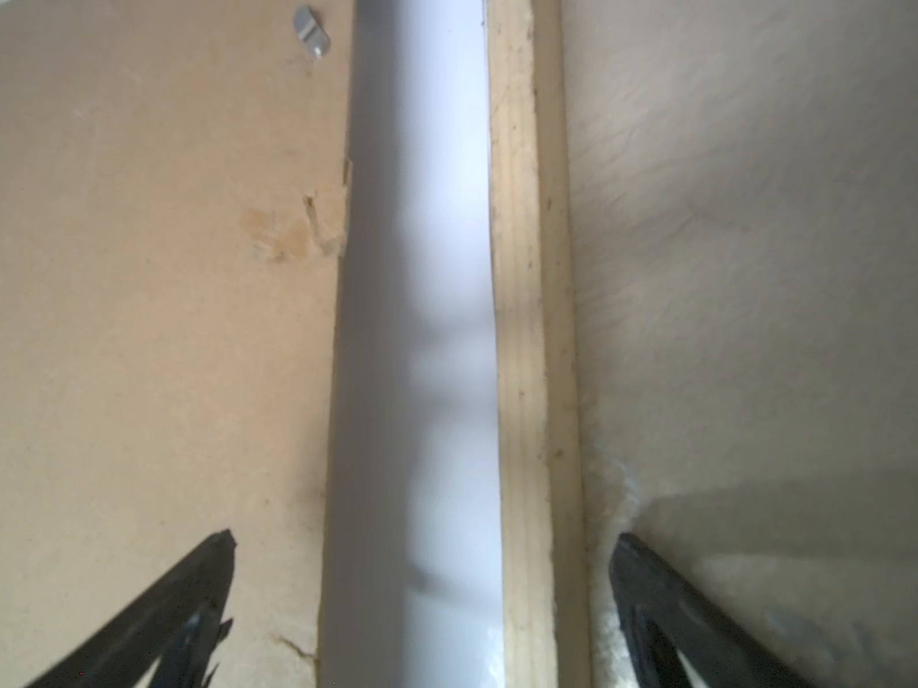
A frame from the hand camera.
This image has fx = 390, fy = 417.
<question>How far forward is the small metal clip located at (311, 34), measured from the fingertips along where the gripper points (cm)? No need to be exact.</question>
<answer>Around 10 cm forward.</answer>
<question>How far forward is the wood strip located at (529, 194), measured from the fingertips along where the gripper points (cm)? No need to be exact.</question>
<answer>Around 4 cm forward.</answer>
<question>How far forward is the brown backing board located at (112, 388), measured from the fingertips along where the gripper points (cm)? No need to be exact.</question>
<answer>Around 7 cm forward.</answer>
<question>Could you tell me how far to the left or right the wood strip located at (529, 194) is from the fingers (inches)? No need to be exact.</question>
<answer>About 1 in right, I think.</answer>
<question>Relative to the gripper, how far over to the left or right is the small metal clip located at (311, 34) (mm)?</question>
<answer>It comes to 36 mm left.</answer>
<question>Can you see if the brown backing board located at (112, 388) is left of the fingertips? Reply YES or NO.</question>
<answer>YES</answer>
